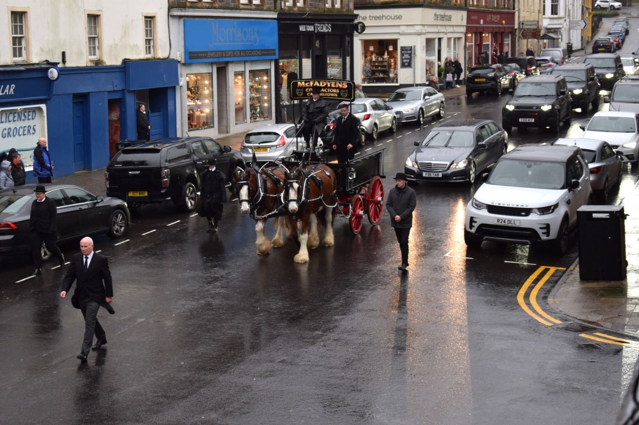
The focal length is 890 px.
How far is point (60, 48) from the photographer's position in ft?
90.1

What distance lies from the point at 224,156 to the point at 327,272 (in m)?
9.50

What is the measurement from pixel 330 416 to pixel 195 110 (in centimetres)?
2804

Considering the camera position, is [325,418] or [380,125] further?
[380,125]

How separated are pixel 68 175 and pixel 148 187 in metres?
7.61

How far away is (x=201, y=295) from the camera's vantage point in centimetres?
1453

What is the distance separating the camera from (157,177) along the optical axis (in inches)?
842

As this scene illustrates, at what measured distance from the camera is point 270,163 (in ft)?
57.3

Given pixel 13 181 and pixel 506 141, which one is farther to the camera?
pixel 506 141

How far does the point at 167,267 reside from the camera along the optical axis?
54.5 feet

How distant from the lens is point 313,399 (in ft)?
31.9

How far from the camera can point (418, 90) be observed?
41.2 metres

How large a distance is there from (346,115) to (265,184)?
3972mm

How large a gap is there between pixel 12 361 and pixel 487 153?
58.8 ft

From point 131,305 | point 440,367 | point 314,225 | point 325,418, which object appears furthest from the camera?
point 314,225

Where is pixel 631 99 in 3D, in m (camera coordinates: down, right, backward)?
(-4.40, 12.08, -34.50)

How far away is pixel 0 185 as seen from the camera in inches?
813

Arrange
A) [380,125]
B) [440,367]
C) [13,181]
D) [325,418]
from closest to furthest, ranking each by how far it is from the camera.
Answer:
[325,418], [440,367], [13,181], [380,125]

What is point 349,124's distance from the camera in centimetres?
1917

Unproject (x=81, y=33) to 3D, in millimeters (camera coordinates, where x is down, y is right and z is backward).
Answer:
(-5729, -7608, -28422)

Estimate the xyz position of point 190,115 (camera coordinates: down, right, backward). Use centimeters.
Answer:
(-390, -517, -3578)

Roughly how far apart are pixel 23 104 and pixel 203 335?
52.9 feet
